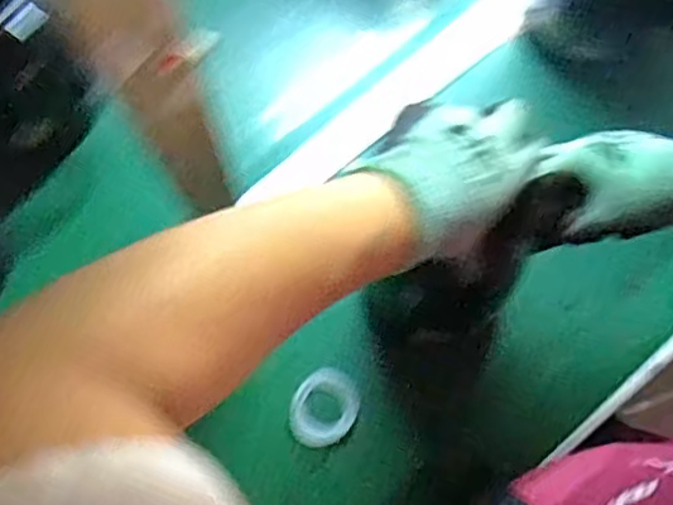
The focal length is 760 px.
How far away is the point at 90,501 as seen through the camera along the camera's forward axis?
0.184 meters

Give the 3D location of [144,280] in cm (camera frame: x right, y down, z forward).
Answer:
(-7.0, 1.0, 27.5)

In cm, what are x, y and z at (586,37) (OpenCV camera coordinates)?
(25.1, -21.6, 77.2)

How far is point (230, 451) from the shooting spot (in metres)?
0.710

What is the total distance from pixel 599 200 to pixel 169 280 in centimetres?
34.8

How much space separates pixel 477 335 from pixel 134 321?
51.8cm

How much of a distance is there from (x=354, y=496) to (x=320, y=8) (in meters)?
0.523

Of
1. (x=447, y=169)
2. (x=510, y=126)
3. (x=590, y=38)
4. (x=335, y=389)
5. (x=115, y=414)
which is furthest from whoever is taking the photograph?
(x=590, y=38)

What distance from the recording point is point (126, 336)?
0.840ft

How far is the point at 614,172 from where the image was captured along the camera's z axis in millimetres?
519

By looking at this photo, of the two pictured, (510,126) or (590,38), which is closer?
(510,126)

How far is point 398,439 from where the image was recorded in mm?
735

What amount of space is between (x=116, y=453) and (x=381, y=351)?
543 millimetres

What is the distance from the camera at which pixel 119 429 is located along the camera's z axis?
228 millimetres

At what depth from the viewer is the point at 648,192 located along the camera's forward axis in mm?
508

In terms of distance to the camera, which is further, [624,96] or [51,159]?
[624,96]

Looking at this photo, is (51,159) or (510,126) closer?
(510,126)

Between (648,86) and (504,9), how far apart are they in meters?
0.173

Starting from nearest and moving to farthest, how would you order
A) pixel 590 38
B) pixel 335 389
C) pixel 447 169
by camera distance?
pixel 447 169 → pixel 335 389 → pixel 590 38

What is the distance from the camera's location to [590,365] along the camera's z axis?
0.730 m

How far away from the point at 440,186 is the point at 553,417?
0.396 metres

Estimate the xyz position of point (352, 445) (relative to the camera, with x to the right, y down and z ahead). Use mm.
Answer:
(16, 184, 727)

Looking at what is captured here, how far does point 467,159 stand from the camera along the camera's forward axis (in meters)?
0.436
